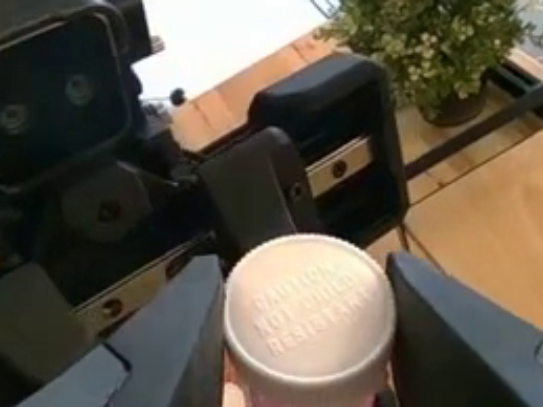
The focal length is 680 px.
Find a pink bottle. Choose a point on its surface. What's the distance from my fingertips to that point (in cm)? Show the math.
Where the fingertips would meet: at (313, 281), depth ≈ 10.9 cm
Pink bottle: at (309, 313), depth ≈ 9.6 cm
Ahead = object depth - fingertip depth = 9.6 - 10.9 = -1.3 cm
Right of the fingertips ≈ -0.2 cm
Down from the fingertips ≈ 0.2 cm
Distance = sqrt(ahead^2 + right^2 + down^2) = sqrt((-1.3)^2 + (-0.2)^2 + 0.2^2) = 1.3 cm
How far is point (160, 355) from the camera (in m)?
0.071
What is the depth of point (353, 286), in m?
0.099
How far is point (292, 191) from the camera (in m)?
0.175
